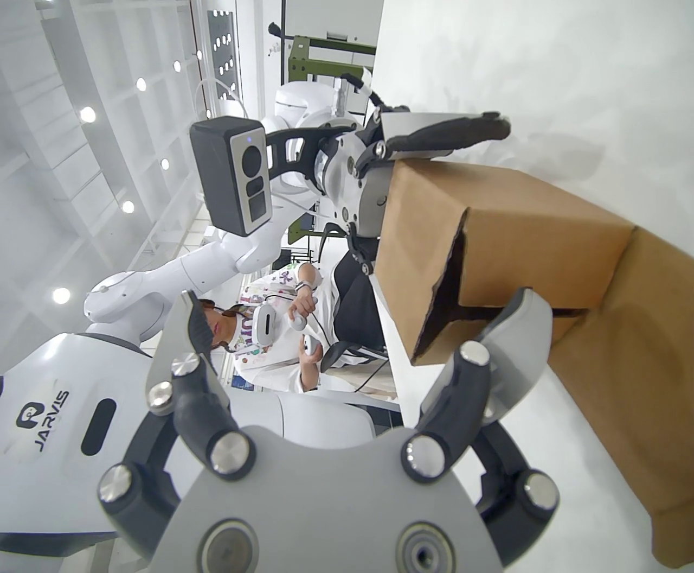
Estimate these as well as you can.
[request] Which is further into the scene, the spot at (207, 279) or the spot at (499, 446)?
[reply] The spot at (207, 279)
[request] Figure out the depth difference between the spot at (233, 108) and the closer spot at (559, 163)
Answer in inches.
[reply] 245.7 inches
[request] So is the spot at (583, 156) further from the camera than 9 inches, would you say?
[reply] No
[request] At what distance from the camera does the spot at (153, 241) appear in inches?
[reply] 203.3 inches
